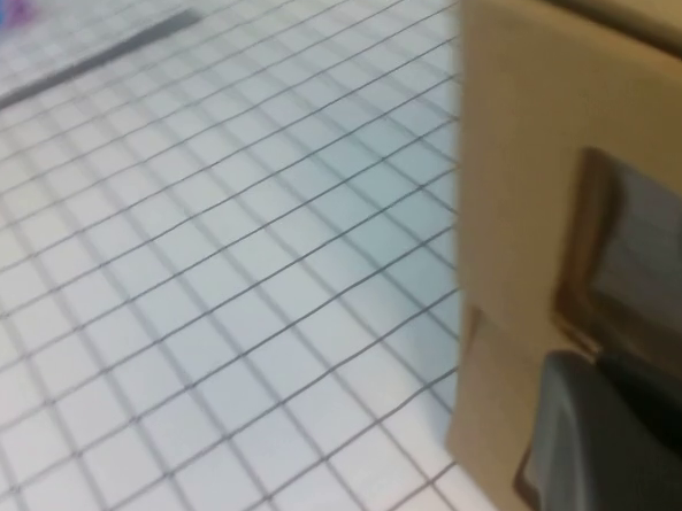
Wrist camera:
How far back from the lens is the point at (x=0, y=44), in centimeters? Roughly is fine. 81 centimeters
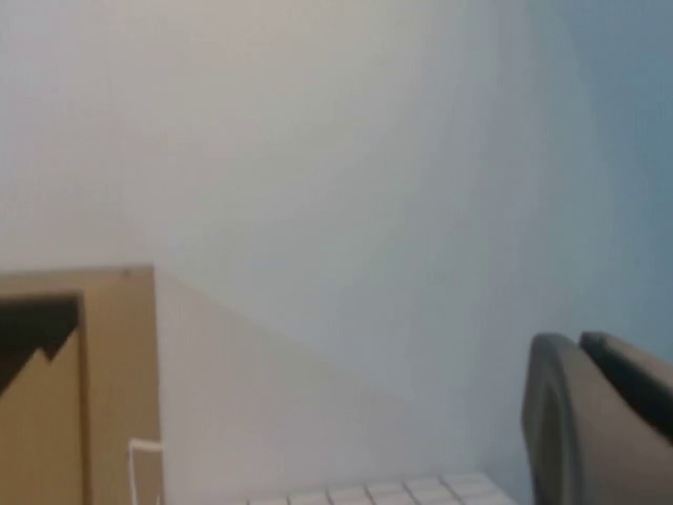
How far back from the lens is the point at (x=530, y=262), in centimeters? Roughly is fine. 84 centimeters
